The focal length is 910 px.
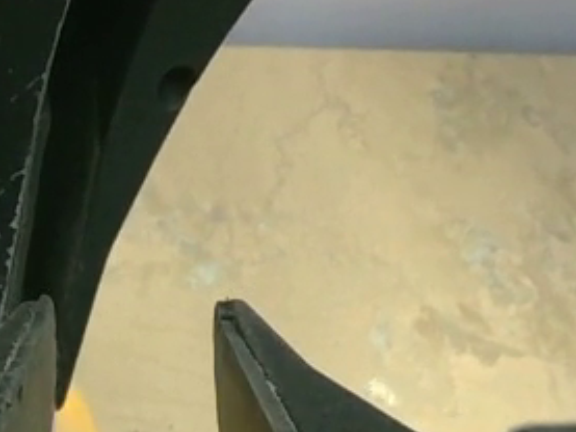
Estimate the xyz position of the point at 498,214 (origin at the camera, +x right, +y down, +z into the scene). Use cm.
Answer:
(15.5, -0.3, 71.9)

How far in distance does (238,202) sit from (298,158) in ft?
0.233

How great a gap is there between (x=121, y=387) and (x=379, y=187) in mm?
263

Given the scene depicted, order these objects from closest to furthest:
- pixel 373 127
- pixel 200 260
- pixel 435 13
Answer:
pixel 200 260
pixel 373 127
pixel 435 13

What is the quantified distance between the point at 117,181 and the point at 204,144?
0.514 meters

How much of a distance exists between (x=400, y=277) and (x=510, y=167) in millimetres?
164

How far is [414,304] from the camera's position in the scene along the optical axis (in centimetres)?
64.5

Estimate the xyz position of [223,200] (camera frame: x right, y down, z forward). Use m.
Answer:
(-0.049, -0.012, 0.658)

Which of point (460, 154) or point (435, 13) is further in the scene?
point (435, 13)

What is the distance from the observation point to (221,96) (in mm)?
724

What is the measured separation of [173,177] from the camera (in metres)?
0.658

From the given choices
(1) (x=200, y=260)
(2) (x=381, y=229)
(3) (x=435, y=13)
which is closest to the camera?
(1) (x=200, y=260)

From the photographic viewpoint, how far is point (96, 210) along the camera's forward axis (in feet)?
0.577

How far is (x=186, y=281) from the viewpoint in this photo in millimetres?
606

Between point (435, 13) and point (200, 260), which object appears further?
point (435, 13)

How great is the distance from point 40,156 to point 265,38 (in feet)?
2.179

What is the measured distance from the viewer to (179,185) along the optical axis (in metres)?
0.654

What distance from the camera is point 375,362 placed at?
1.992ft

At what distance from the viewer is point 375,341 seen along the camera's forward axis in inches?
24.27

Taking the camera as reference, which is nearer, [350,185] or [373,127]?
[350,185]

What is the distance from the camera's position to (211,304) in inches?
23.64

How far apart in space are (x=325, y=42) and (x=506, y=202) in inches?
8.82

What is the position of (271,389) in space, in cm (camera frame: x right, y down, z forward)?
(-0.2, 1.8, 9.5)
